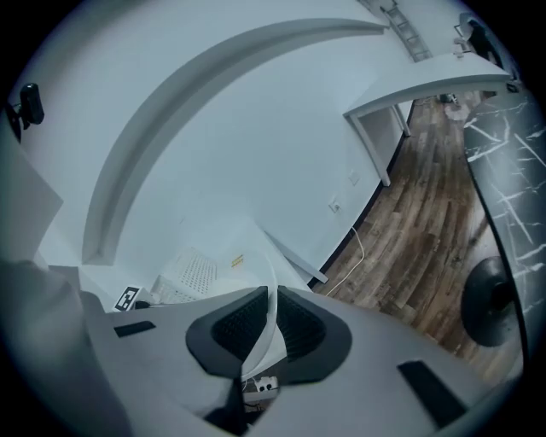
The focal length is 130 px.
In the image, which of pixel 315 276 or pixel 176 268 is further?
pixel 315 276

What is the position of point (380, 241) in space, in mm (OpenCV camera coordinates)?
(755, 152, 753)

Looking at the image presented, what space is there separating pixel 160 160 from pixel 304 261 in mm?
1005

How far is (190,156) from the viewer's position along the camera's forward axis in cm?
51.0

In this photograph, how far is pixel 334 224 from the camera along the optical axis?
0.87 meters

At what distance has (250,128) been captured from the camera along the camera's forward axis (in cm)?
56.0

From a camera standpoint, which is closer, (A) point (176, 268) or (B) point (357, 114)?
(A) point (176, 268)

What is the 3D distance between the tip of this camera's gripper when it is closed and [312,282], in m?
0.97

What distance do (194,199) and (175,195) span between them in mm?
102

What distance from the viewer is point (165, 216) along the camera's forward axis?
53.6 cm

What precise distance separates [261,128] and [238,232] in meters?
0.56

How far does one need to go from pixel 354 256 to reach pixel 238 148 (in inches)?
40.17

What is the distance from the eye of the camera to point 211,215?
61.3cm

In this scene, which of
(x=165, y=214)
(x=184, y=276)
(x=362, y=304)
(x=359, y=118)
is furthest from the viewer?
(x=359, y=118)

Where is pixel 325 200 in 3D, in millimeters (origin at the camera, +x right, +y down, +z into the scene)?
(334, -133, 803)

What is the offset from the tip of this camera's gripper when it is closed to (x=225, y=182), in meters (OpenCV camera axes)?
(-0.233, -0.241, 0.490)

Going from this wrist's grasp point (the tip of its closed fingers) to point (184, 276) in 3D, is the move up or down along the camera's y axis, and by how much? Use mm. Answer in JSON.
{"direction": "down", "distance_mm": 146}

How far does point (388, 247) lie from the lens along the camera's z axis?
0.69m

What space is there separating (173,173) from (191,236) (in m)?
0.33

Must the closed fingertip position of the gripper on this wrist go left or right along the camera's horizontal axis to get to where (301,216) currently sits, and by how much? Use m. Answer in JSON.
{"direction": "right", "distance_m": 0.173}

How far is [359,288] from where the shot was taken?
2.265 feet

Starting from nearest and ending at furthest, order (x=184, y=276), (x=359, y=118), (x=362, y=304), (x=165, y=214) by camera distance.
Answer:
(x=184, y=276)
(x=165, y=214)
(x=362, y=304)
(x=359, y=118)

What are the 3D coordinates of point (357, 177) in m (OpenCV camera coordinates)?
(0.624, -0.322, 0.849)

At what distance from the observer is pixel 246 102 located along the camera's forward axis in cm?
51.3

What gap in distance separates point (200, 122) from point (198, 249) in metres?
0.65

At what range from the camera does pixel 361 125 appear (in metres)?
0.68

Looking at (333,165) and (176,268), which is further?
(333,165)
